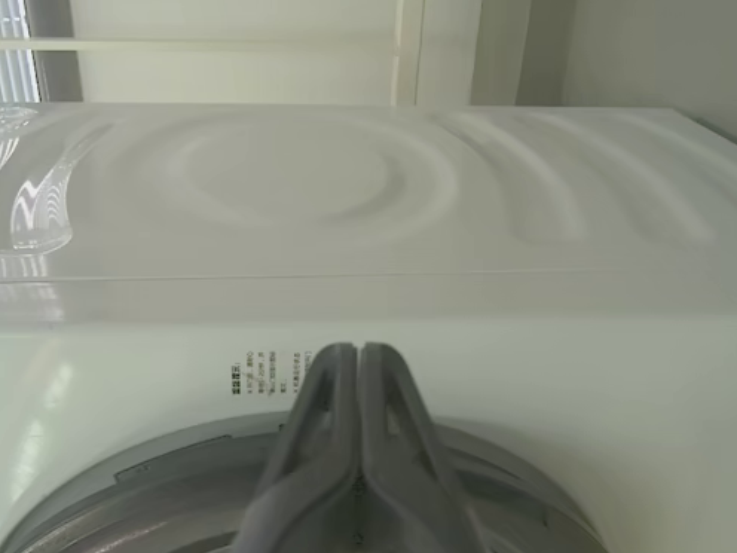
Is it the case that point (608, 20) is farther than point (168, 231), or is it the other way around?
point (608, 20)

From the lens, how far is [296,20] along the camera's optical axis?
1.077 metres

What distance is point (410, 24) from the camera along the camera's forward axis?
3.458 feet

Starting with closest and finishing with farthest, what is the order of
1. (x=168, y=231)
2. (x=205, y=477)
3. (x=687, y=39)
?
(x=205, y=477) < (x=168, y=231) < (x=687, y=39)

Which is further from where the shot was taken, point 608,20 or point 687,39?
point 608,20

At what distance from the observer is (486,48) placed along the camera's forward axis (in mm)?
1138

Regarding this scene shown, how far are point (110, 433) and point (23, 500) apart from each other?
2.80 inches

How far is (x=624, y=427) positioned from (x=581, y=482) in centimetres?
4.7

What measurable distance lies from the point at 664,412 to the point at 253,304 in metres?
0.249

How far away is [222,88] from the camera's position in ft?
3.647

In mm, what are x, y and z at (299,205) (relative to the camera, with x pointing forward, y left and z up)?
(487, 49, 47)

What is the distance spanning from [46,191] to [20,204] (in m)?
0.023

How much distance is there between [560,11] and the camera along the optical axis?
1.016 m

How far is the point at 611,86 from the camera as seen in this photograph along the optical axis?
36.74 inches

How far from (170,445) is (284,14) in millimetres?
835

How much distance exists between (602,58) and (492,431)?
2.238 ft

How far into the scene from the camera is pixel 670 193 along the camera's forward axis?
1.788 ft

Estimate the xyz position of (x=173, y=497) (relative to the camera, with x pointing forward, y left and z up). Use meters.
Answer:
(0.384, 0.105, -0.118)

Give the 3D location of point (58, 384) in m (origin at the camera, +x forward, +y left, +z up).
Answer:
(0.370, 0.162, -0.057)

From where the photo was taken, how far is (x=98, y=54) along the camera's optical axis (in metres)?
1.059

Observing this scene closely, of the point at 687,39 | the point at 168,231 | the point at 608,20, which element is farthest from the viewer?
the point at 608,20

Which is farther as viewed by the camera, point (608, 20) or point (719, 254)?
point (608, 20)

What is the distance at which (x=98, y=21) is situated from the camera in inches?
40.88
